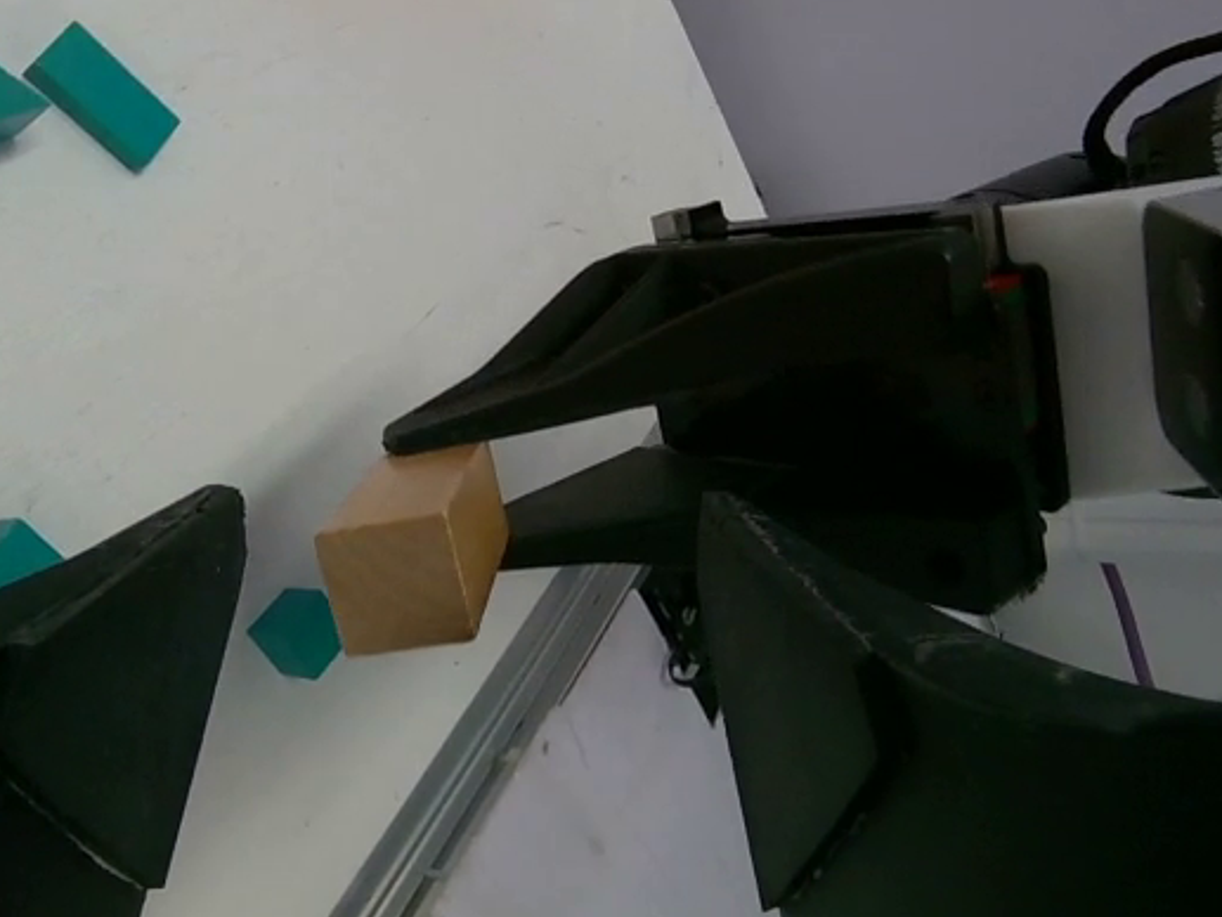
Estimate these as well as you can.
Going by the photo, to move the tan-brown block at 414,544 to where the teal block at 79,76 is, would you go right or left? Left.
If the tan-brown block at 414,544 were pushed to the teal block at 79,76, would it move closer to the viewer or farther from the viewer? Farther.
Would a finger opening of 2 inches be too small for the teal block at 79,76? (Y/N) N.
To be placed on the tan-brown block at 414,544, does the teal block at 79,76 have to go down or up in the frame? Down.
